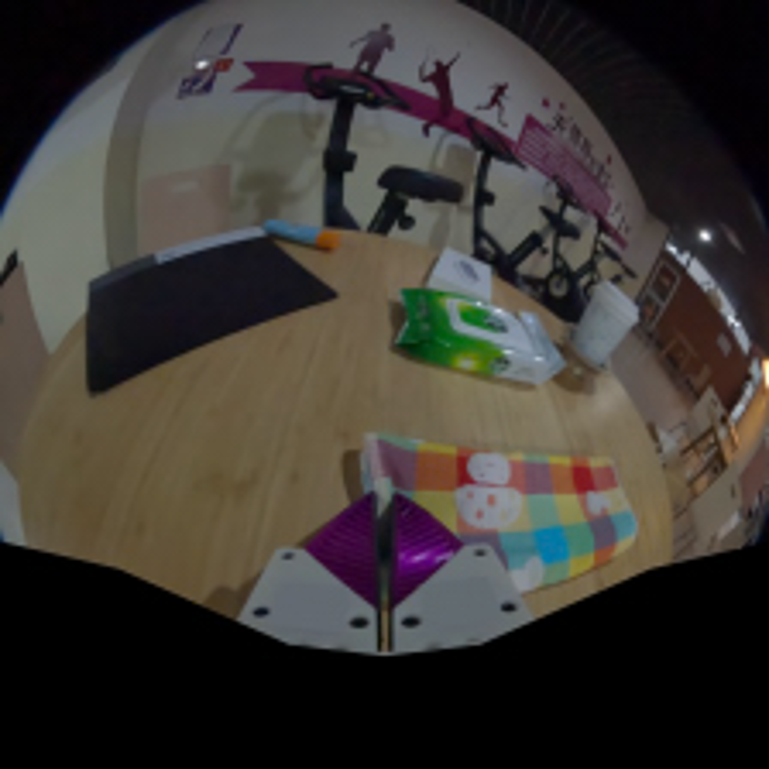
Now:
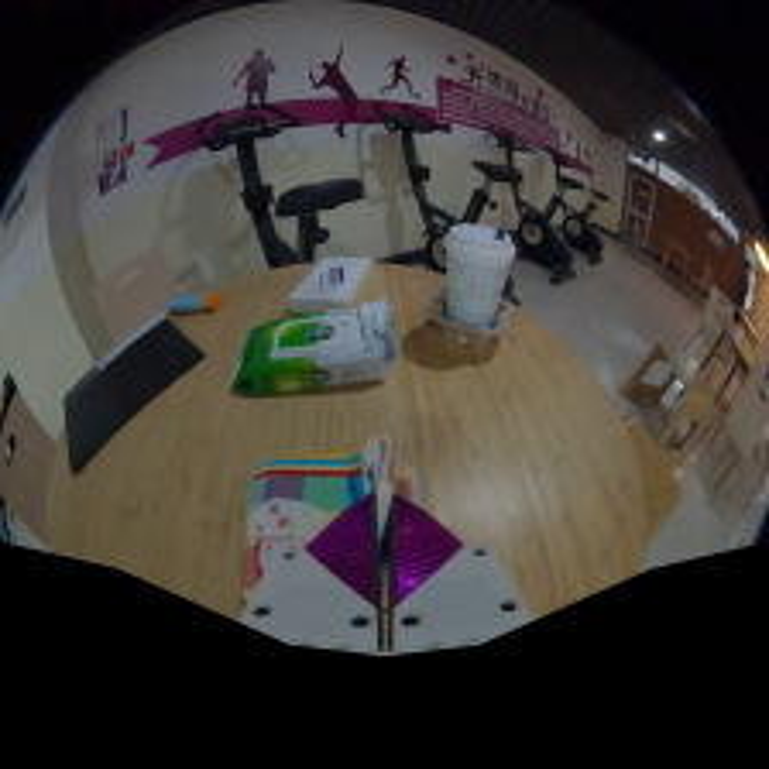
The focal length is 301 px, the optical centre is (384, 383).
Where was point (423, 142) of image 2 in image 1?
[496, 169]
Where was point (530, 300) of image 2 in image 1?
hidden
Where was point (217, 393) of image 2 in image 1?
[372, 344]
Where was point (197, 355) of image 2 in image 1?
[326, 292]
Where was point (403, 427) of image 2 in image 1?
[560, 432]
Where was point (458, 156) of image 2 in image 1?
[516, 192]
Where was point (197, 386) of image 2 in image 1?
[337, 327]
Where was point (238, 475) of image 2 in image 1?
[431, 449]
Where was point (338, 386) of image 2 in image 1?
[506, 379]
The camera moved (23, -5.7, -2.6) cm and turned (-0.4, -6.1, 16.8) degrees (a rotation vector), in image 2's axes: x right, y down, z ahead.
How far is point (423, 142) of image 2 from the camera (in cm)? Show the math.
In image 1: (496, 169)
Lens distortion: too large to triangulate
Depth ≈ 187.7 cm
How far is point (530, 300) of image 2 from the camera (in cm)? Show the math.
In image 1: hidden, so can't triangulate
Depth ≈ 220.5 cm
